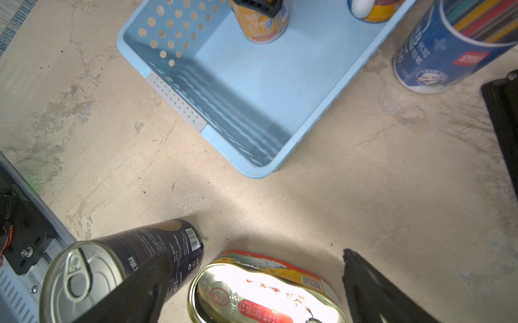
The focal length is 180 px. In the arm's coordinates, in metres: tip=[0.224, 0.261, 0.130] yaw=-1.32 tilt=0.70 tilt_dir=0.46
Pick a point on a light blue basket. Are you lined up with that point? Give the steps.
Light blue basket: pixel (252, 94)
Spot straight below the gripper: (275, 231)
Gap right in the image ~ -0.027 m
Gap up in the image ~ 0.162 m
Image right, in the arm's axes = (cos(yaw), sin(yaw)) = (cos(-1.32), sin(-1.32)) = (0.248, -0.969)
Image up, in the arm's axes = (-sin(yaw), cos(yaw)) = (0.969, 0.248)
Move = gap right * image right + gap up * image up = -0.027 * (0.248, -0.969) + 0.162 * (0.969, 0.248) = (0.150, 0.066) m
Target = tip + move = (0.224, 0.261) + (0.150, 0.066) = (0.374, 0.327) m
Distance to move = sqrt(0.150**2 + 0.066**2) = 0.164 m
Lined up (within 0.02 m)? 0.164 >= 0.02, so no
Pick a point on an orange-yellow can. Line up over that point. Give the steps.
Orange-yellow can: pixel (263, 28)
Spot straight below the gripper: (275, 231)
Gap right in the image ~ -0.009 m
Gap up in the image ~ 0.232 m
Image right, in the arm's axes = (cos(yaw), sin(yaw)) = (cos(-1.32), sin(-1.32)) = (0.248, -0.969)
Image up, in the arm's axes = (-sin(yaw), cos(yaw)) = (0.969, 0.248)
Move = gap right * image right + gap up * image up = -0.009 * (0.248, -0.969) + 0.232 * (0.969, 0.248) = (0.223, 0.066) m
Target = tip + move = (0.224, 0.261) + (0.223, 0.066) = (0.447, 0.327) m
Distance to move = sqrt(0.223**2 + 0.066**2) = 0.233 m
Lined up before moving (within 0.02 m)? 0.233 >= 0.02, so no
